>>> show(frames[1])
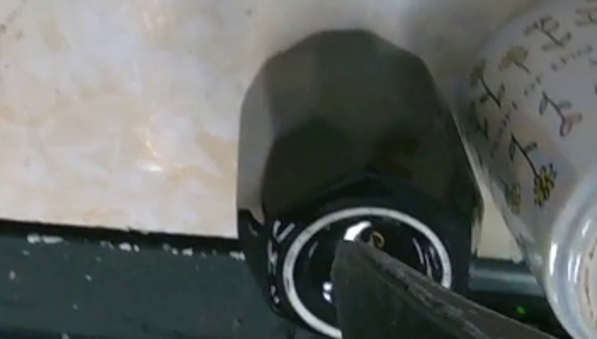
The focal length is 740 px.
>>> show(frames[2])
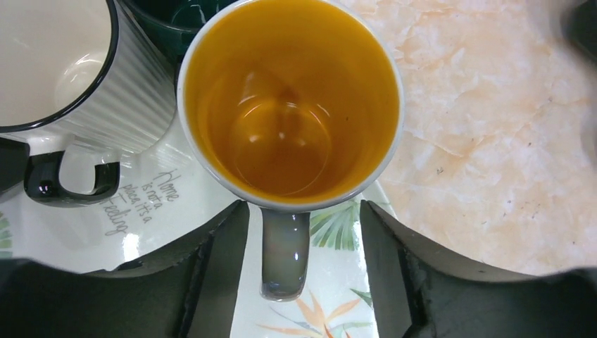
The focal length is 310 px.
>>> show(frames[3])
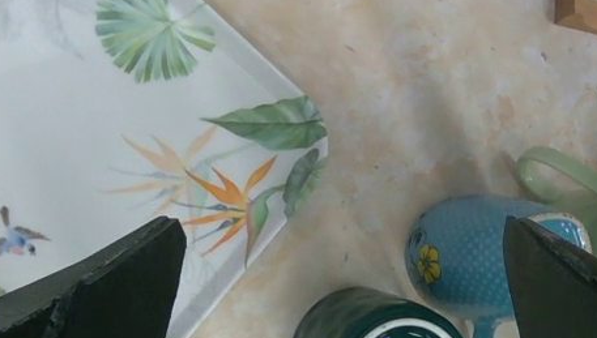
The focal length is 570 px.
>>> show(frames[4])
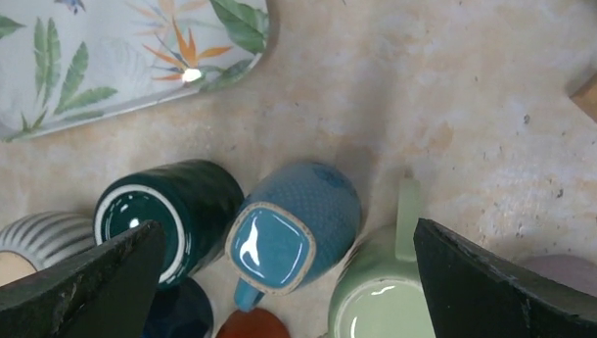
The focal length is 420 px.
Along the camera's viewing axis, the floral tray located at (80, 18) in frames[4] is 37 cm out.
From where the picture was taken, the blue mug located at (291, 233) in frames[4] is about 24 cm away.
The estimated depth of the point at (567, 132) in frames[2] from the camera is 27 cm.
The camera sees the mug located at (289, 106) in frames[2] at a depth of 18 cm.
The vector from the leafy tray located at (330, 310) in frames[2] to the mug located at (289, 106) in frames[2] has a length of 15 cm.
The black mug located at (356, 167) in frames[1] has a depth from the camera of 22 cm.
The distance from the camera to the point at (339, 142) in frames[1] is 23 cm.
